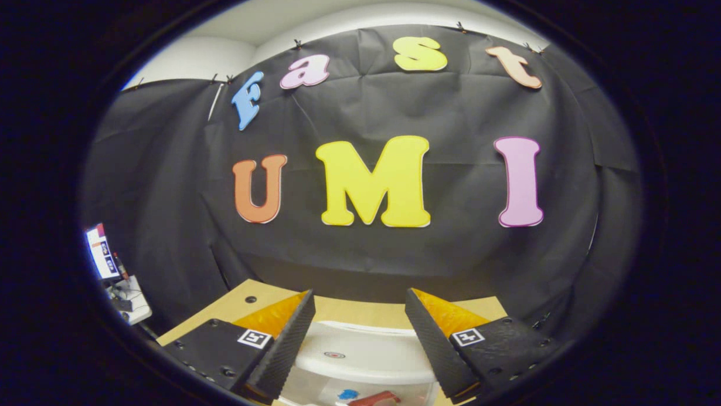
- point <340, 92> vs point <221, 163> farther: point <221, 163>
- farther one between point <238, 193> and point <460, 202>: point <238, 193>
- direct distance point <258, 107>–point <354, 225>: 718 mm
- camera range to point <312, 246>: 631 mm
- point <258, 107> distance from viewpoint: 639 mm
